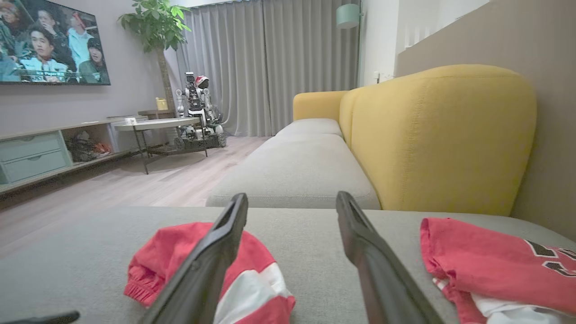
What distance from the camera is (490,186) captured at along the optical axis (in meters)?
0.525

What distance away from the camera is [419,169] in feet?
1.810

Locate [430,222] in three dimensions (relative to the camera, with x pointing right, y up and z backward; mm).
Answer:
(209, -61, -324)

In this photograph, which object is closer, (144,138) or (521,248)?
(521,248)

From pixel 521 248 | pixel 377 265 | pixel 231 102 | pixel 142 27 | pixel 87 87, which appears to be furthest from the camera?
pixel 231 102

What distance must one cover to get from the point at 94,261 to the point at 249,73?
3903 millimetres

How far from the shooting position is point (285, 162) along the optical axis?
0.896 metres

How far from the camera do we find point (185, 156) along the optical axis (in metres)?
2.742

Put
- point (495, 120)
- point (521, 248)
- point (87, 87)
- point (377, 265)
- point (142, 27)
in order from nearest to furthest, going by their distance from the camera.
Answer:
1. point (377, 265)
2. point (521, 248)
3. point (495, 120)
4. point (87, 87)
5. point (142, 27)

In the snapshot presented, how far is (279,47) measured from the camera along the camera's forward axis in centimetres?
351.5

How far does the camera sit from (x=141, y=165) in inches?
94.70

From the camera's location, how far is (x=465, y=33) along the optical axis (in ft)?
2.605

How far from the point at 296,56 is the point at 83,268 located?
3.848m

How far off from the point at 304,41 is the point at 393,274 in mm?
4023

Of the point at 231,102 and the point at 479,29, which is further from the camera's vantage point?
the point at 231,102

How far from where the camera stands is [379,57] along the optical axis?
2089 millimetres

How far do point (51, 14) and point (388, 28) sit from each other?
3014 mm

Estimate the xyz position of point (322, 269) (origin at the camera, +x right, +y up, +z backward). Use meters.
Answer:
(0.048, -0.123, -0.308)

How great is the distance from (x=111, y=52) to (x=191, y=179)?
2109 millimetres

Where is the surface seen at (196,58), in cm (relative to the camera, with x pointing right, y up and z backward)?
(-158.0, 211.0, -378.8)

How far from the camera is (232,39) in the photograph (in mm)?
3578

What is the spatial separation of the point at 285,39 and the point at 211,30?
1.244 metres

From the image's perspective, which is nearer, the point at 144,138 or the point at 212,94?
the point at 144,138
